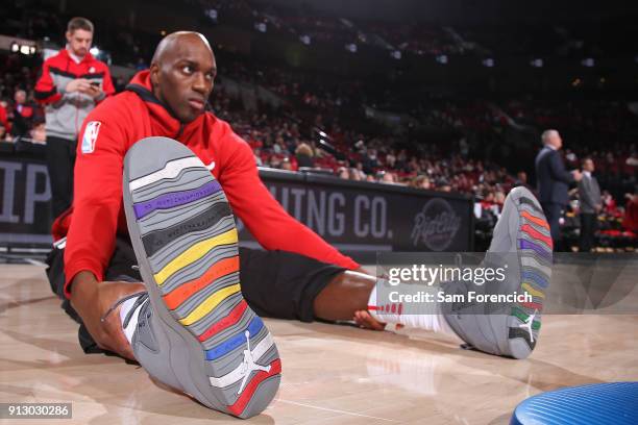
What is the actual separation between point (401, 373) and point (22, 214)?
10.9 feet

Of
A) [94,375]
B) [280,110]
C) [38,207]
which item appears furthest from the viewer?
[280,110]

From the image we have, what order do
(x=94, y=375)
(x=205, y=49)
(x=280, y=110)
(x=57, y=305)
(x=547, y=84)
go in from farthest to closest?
(x=547, y=84) > (x=280, y=110) > (x=57, y=305) > (x=205, y=49) > (x=94, y=375)

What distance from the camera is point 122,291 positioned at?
1282 mm

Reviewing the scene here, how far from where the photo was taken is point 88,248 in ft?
4.68

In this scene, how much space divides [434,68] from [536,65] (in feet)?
10.6

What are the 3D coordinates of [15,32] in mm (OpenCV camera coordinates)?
(-6144, -3636, 13242)

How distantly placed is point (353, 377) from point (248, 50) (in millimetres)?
18400

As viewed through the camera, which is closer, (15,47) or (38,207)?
(38,207)

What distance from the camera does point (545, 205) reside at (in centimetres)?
586

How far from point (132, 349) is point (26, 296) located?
4.81ft

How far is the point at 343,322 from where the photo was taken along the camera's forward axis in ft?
6.61

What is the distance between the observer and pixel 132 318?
1188 mm

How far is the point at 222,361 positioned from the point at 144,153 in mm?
338

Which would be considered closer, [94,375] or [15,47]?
[94,375]

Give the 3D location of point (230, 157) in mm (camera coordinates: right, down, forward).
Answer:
(-273, -170, 2033)

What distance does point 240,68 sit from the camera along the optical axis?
1747cm

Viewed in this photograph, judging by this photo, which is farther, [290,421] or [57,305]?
[57,305]

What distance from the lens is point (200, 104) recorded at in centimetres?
177

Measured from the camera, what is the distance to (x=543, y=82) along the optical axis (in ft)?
68.4

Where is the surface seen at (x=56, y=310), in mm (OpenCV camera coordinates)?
(-836, 314, 2088)

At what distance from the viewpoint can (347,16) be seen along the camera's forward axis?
72.5ft

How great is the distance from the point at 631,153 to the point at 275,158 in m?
12.0
